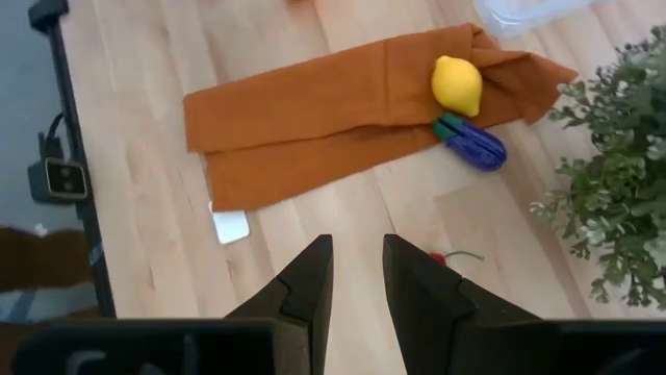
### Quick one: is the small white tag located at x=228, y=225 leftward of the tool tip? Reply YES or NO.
YES.

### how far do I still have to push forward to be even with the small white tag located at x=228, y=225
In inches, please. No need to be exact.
Depth-wise, along the approach, the small white tag located at x=228, y=225 lies in front of the fingers by 9 inches.

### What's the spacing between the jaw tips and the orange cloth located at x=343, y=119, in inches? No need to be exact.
The distance separating the orange cloth located at x=343, y=119 from the fingertips is 10 inches.

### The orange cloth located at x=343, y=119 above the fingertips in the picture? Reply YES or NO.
YES.

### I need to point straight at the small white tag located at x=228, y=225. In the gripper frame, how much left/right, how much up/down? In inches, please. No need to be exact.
In the tool frame, pointing the fingers straight at the small white tag located at x=228, y=225 calls for a shift of 5 inches left and 4 inches down.

